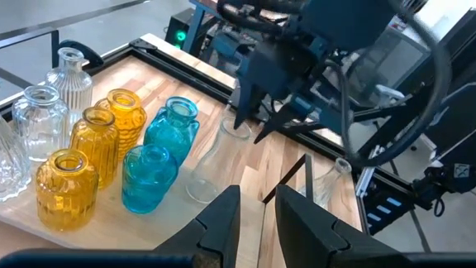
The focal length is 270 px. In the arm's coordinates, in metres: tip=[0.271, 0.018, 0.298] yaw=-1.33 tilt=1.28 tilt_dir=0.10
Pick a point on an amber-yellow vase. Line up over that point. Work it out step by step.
Amber-yellow vase: pixel (67, 174)
Spot straight below the gripper: below the picture
Error right in the picture ~ -0.127 m
Error up in the picture ~ 0.124 m
Picture right, in the arm's axes = (cos(yaw), sin(yaw)) = (cos(-1.33), sin(-1.33)) = (0.238, -0.971)
Picture up, in the arm's axes = (-sin(yaw), cos(yaw)) = (0.971, 0.238)
Move = error right * picture right + error up * picture up = -0.127 * (0.238, -0.971) + 0.124 * (0.971, 0.238) = (0.090, 0.153) m
Target = tip + move = (0.271, 0.018) + (0.090, 0.153) = (0.361, 0.171) m
Length of the move = sqrt(0.090**2 + 0.153**2) = 0.178 m
Lined up before moving (within 0.02 m)? 0.178 >= 0.02, so no
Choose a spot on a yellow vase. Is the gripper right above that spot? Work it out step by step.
Yellow vase: pixel (95, 139)
Spot straight below the gripper: below the picture
Error right in the picture ~ -0.123 m
Error up in the picture ~ 0.183 m
Picture right, in the arm's axes = (cos(yaw), sin(yaw)) = (cos(-1.33), sin(-1.33)) = (0.238, -0.971)
Picture up, in the arm's axes = (-sin(yaw), cos(yaw)) = (0.971, 0.238)
Move = error right * picture right + error up * picture up = -0.123 * (0.238, -0.971) + 0.183 * (0.971, 0.238) = (0.148, 0.163) m
Target = tip + move = (0.271, 0.018) + (0.148, 0.163) = (0.419, 0.181) m
Length of the move = sqrt(0.148**2 + 0.163**2) = 0.220 m
Lined up (within 0.02 m)? 0.220 >= 0.02, so no
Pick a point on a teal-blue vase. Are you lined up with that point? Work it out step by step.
Teal-blue vase: pixel (172, 131)
Spot straight below the gripper: below the picture
Error right in the picture ~ -0.042 m
Error up in the picture ~ 0.233 m
Picture right, in the arm's axes = (cos(yaw), sin(yaw)) = (cos(-1.33), sin(-1.33)) = (0.238, -0.971)
Picture up, in the arm's axes = (-sin(yaw), cos(yaw)) = (0.971, 0.238)
Move = error right * picture right + error up * picture up = -0.042 * (0.238, -0.971) + 0.233 * (0.971, 0.238) = (0.216, 0.096) m
Target = tip + move = (0.271, 0.018) + (0.216, 0.096) = (0.487, 0.114) m
Length of the move = sqrt(0.216**2 + 0.096**2) = 0.236 m
Lined up (within 0.02 m)? 0.236 >= 0.02, so no
